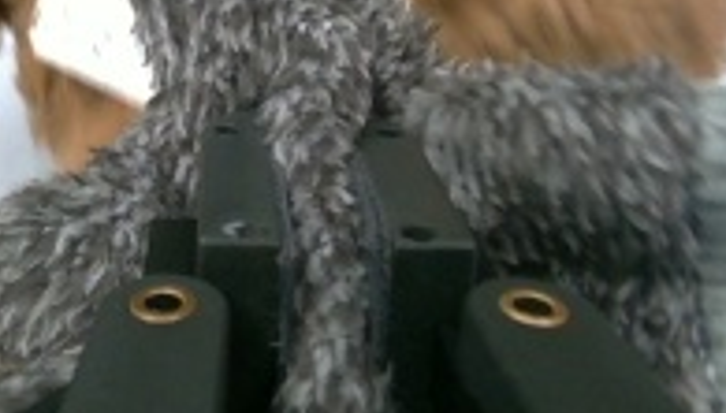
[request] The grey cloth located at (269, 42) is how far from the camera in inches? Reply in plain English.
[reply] That's 4.4 in.
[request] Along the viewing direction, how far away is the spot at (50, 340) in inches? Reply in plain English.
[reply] Looks like 3.2 in.
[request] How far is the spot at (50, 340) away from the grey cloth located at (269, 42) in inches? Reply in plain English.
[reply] approx 2.0 in
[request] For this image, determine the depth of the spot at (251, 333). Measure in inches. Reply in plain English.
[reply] Maybe 3.0 in.
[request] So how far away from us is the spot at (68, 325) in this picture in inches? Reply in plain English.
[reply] Depth: 3.3 in.
